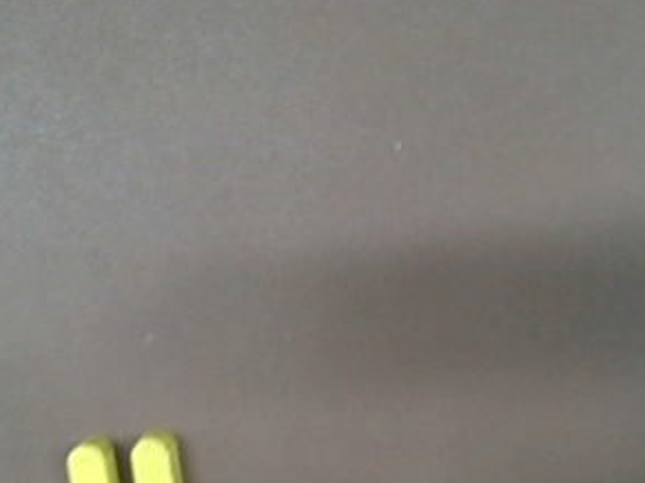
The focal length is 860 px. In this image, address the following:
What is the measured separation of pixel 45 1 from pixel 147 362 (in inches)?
3.18

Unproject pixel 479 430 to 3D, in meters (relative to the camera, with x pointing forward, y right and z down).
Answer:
(0.185, 0.034, 0.041)

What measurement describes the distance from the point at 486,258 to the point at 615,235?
27 mm

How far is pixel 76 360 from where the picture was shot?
0.613 ft

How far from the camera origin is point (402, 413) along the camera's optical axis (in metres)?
0.186

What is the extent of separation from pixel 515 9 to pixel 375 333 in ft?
0.237

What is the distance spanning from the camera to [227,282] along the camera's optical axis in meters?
0.186

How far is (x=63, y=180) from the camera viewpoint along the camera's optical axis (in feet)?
0.611

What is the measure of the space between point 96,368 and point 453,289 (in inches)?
3.15

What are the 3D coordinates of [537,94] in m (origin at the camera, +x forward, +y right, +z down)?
(0.183, 0.044, -0.030)

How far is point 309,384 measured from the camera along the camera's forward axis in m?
0.186

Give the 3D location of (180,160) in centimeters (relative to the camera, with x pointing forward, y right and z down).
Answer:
(18.5, -3.1, -1.7)

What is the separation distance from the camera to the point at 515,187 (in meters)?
0.184

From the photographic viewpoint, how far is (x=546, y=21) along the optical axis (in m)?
0.183

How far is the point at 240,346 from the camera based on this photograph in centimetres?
18.6

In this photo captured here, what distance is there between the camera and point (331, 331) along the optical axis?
18.5cm

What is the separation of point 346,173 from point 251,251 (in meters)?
0.026

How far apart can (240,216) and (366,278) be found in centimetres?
3.0
